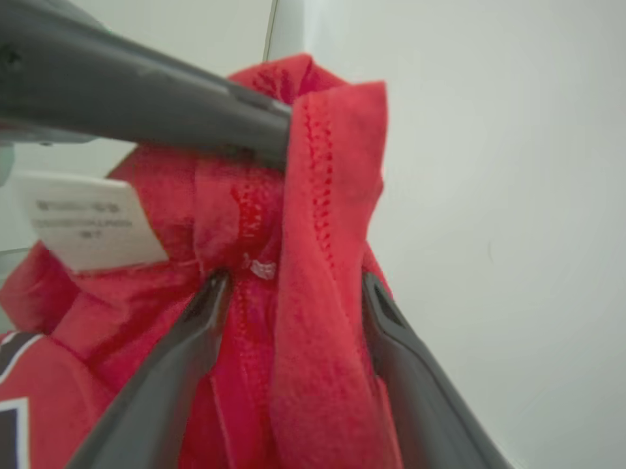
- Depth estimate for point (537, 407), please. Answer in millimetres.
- 346 mm
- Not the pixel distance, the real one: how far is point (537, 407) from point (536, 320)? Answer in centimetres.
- 10.0 cm
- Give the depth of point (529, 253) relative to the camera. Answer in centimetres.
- 36.0 cm
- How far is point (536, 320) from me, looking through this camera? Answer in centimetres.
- 35.4 cm
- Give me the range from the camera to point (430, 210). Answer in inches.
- 17.6 in
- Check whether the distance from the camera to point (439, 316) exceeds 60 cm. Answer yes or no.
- No
